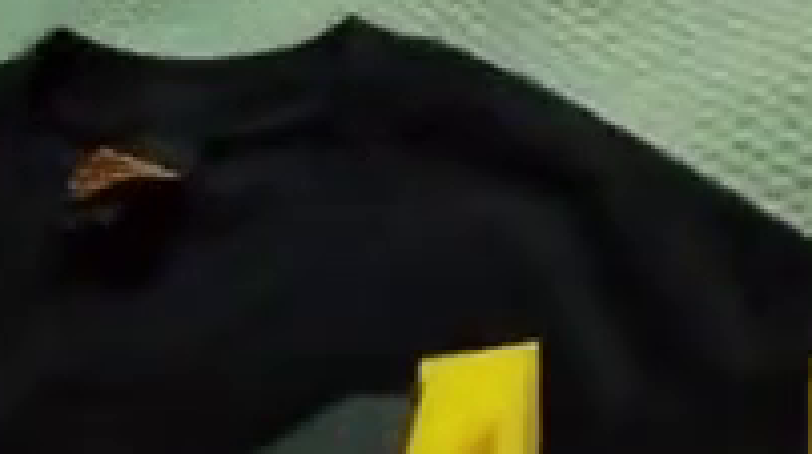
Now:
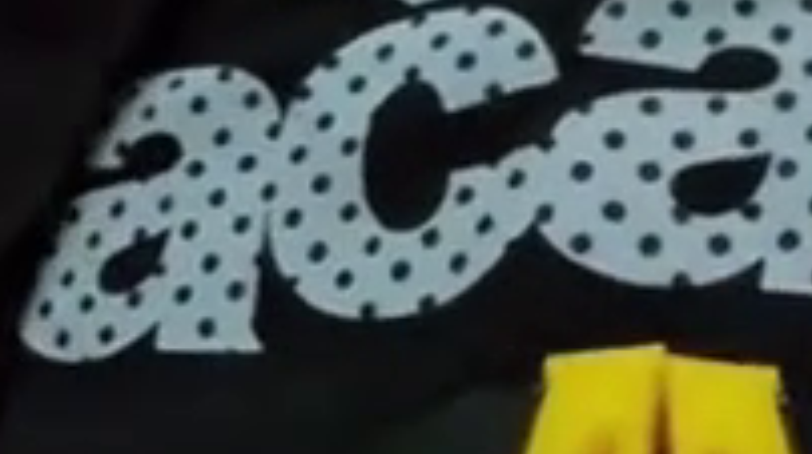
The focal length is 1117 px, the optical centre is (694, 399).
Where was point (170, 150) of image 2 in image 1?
out of view
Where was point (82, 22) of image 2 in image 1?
out of view
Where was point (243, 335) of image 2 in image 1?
out of view
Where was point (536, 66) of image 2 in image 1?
out of view
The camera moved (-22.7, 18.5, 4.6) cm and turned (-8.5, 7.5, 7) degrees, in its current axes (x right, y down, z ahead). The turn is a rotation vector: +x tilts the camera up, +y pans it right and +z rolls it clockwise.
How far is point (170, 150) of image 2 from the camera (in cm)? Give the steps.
Same point in image 1: out of view, so can't triangulate
Estimated depth ≈ 25.2 cm
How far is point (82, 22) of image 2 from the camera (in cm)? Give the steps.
Same point in image 1: out of view, so can't triangulate
Estimated depth ≈ 26.0 cm
